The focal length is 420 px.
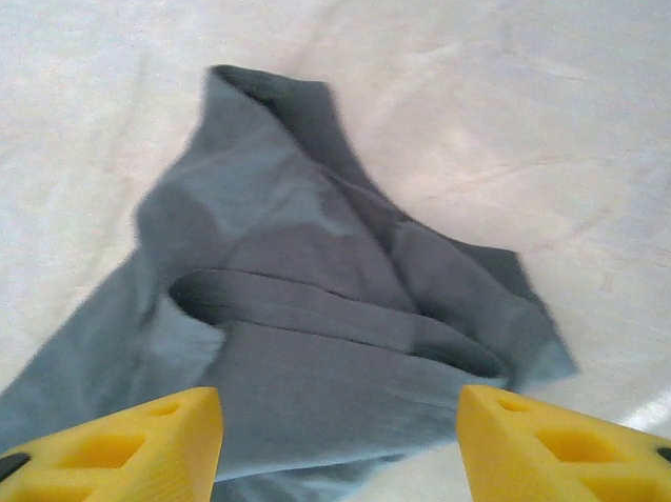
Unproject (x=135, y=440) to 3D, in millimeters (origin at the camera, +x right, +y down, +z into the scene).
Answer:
(-35, 33, 70)

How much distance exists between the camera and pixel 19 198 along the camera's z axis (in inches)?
13.61

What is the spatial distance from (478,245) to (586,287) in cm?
5.5

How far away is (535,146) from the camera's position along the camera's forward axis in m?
0.215

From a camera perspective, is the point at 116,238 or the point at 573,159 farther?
the point at 116,238

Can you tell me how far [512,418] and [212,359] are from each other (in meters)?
0.193

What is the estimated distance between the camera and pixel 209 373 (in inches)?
9.24

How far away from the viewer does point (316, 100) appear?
25.8cm

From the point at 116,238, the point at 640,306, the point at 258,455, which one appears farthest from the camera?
the point at 116,238

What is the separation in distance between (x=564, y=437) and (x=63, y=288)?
358mm

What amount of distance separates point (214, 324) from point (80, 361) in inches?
4.39

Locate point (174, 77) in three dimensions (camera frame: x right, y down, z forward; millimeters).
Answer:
(-117, -126, 297)

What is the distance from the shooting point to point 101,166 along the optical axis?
0.316m

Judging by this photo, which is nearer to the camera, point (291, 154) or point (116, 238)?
point (291, 154)

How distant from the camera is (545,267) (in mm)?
211

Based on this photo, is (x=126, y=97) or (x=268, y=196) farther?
(x=126, y=97)

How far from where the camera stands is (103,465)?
0.238 ft

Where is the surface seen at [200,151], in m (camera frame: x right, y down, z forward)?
(-0.077, -0.057, 0.234)

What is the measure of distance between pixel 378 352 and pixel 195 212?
0.423ft

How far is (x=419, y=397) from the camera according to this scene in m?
0.196

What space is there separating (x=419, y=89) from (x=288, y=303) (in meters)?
0.143

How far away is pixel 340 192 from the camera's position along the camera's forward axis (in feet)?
0.763

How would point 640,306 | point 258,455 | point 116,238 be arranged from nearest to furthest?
point 640,306 < point 258,455 < point 116,238
